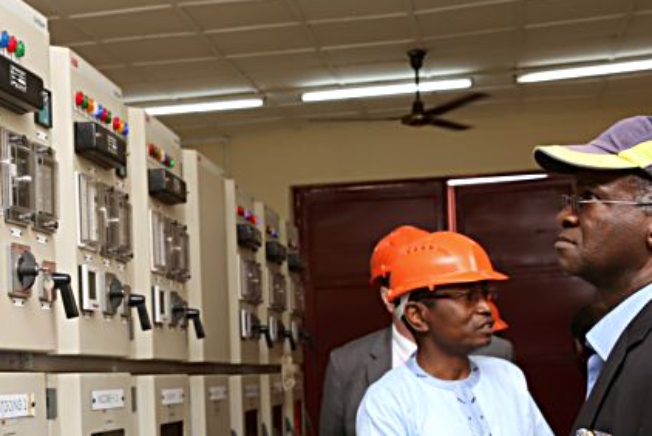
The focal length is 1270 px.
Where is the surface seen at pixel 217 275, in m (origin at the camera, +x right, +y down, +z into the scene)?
(-0.37, 0.20, 4.34)

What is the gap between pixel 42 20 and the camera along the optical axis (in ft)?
8.81

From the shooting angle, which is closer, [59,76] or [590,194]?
[590,194]

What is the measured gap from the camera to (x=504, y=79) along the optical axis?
378 inches

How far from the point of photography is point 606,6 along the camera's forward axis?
314 inches

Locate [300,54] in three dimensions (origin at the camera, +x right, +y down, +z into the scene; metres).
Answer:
(-0.18, -1.08, 8.62)

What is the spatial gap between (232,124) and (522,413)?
7911 mm

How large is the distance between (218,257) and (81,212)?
5.08 feet

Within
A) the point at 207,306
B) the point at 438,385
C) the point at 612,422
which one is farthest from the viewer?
the point at 207,306

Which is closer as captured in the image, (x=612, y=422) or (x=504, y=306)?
(x=612, y=422)

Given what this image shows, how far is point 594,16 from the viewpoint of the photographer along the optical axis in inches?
321

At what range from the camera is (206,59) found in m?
8.61

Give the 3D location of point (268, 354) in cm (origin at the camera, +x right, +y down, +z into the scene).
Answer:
(-24, 56, 520)

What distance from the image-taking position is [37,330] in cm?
247

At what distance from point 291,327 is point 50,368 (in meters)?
3.22

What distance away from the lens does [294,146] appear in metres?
11.0

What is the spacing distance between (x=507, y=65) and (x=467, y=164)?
156 cm

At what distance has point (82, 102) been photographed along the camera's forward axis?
2.90 metres

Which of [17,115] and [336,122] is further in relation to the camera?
[336,122]

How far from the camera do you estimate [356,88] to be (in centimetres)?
963

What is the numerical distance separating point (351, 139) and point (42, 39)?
8.26 m

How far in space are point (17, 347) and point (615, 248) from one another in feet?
3.73

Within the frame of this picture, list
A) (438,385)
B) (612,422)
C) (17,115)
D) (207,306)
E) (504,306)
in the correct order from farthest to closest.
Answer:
(504,306), (207,306), (438,385), (17,115), (612,422)
